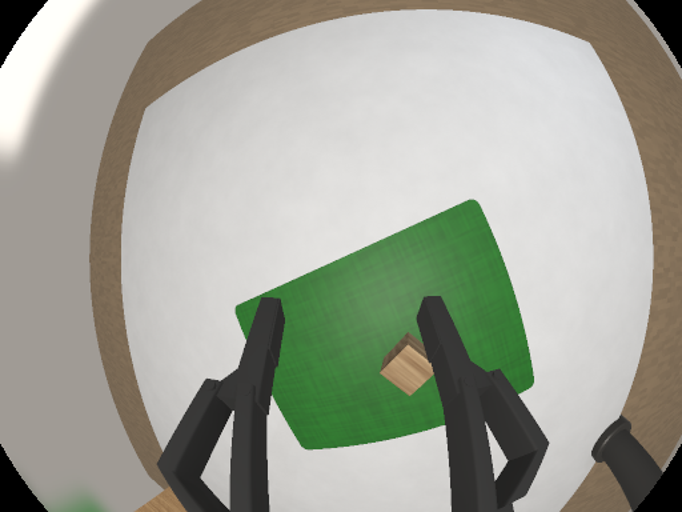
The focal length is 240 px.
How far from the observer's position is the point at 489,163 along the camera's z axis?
22.1 centimetres

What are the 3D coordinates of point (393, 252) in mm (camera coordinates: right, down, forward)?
(55, -4, 251)

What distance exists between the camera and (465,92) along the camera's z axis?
225mm

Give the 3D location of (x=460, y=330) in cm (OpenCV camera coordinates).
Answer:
(12.8, 7.9, 23.0)

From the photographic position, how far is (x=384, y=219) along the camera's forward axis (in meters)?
0.254

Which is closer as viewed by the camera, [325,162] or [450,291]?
[450,291]

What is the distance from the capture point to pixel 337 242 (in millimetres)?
268

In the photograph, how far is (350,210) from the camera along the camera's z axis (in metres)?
0.264

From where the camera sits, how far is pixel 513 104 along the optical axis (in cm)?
20.7

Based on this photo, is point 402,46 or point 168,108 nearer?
point 402,46

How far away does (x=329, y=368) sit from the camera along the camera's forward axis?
0.269 m

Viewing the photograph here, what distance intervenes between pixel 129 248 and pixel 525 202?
0.711m

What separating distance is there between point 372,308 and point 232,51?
8.415 feet

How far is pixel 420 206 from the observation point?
0.243 metres

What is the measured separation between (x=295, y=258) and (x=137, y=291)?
16.01 inches

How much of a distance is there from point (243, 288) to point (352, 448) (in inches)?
10.62

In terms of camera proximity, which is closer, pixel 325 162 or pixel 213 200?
pixel 325 162
